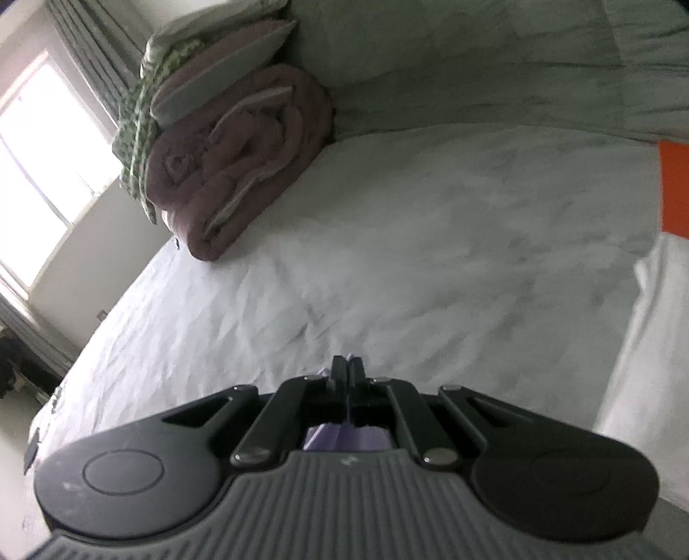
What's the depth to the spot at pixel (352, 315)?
~33.0 cm
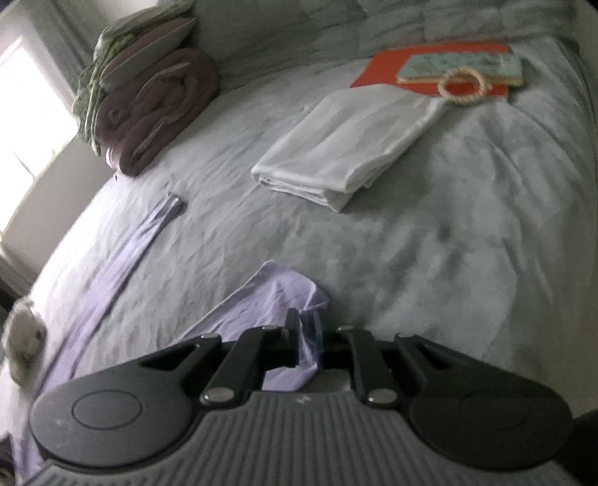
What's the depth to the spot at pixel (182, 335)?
~21.5 cm
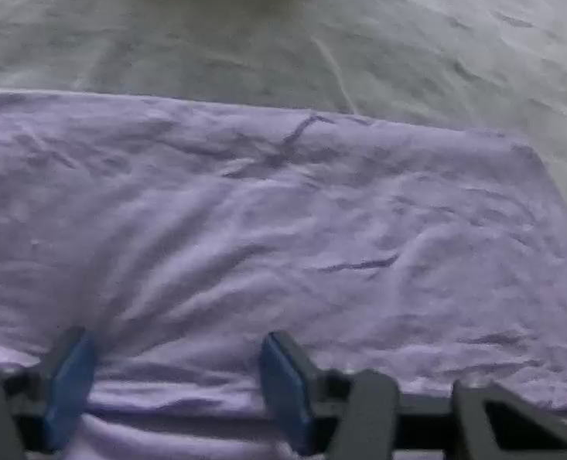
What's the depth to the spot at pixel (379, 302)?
~19.8 cm
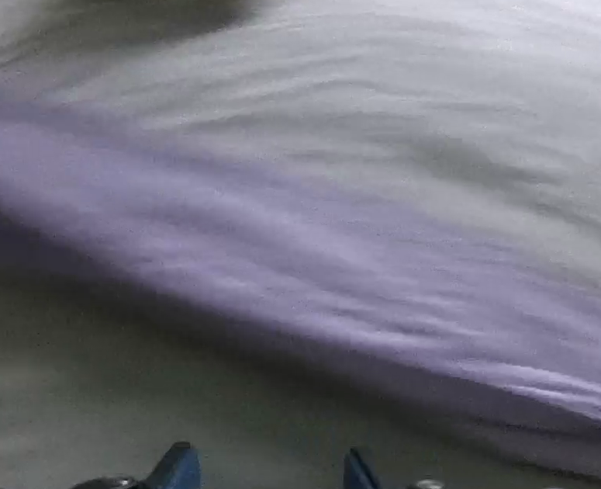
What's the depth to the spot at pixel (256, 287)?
~22.8 cm
